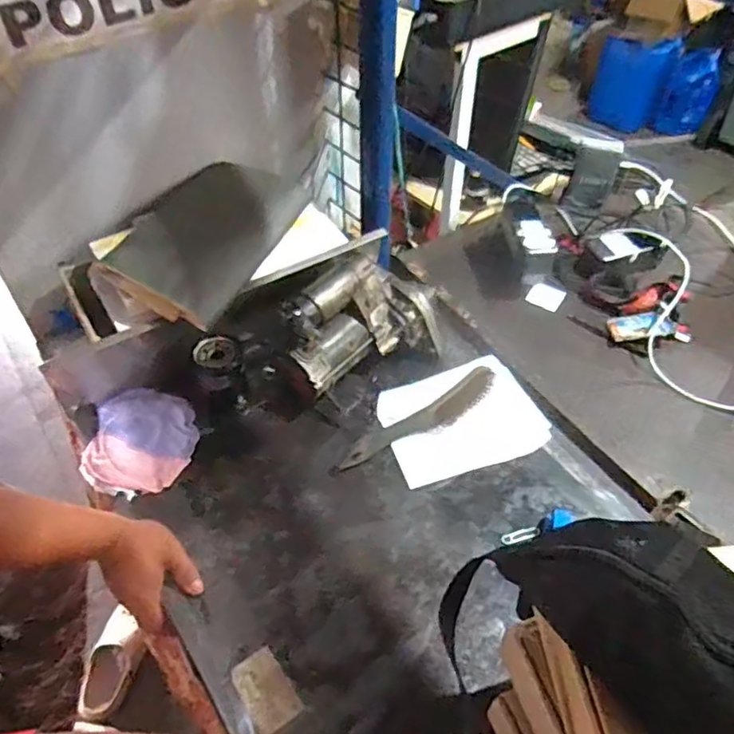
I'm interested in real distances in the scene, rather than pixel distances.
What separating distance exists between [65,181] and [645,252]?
33.75 inches

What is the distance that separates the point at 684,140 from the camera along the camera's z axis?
235.7cm

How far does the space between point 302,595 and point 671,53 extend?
2381mm

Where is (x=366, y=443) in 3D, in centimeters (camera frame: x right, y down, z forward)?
(-0.1, 10.0, 81.6)

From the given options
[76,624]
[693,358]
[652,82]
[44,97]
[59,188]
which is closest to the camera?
[44,97]

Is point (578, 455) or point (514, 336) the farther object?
point (514, 336)

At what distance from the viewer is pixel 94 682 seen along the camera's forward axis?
50.97 inches

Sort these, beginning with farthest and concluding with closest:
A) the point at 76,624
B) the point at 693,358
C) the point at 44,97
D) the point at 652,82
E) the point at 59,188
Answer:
the point at 652,82
the point at 76,624
the point at 693,358
the point at 59,188
the point at 44,97

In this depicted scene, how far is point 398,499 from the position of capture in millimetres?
774

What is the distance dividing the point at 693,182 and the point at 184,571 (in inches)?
88.58

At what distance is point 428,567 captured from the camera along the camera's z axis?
2.336 feet

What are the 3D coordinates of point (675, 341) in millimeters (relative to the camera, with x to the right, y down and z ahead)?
(453, -37, 927)

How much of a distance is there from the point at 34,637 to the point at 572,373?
95.9cm

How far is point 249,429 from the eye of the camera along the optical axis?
0.88m

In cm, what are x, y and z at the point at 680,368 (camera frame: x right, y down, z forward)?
(44.4, 0.3, 89.3)

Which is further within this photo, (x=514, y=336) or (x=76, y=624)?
(x=76, y=624)

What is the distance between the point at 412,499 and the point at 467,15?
0.65 metres

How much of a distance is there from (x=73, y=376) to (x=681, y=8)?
2.40 m

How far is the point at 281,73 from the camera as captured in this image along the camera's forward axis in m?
0.86

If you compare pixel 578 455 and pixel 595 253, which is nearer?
pixel 578 455

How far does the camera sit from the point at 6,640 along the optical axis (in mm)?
1028

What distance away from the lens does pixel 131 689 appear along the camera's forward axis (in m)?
1.24

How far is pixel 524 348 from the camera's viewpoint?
932 mm
